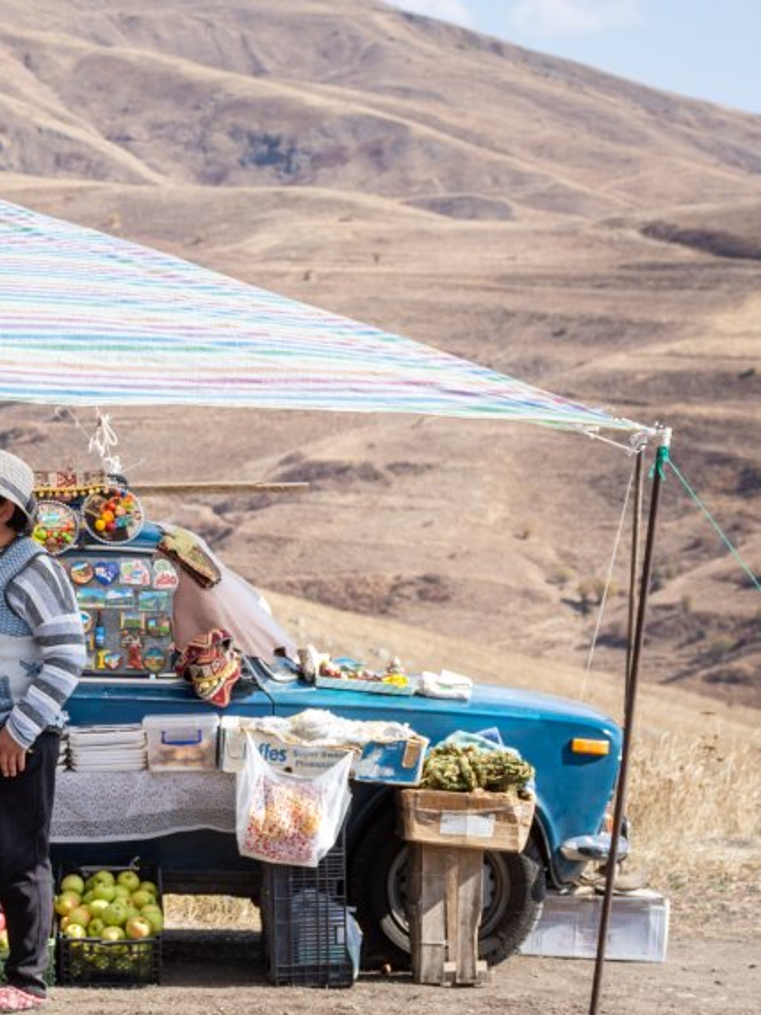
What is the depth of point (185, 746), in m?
15.47
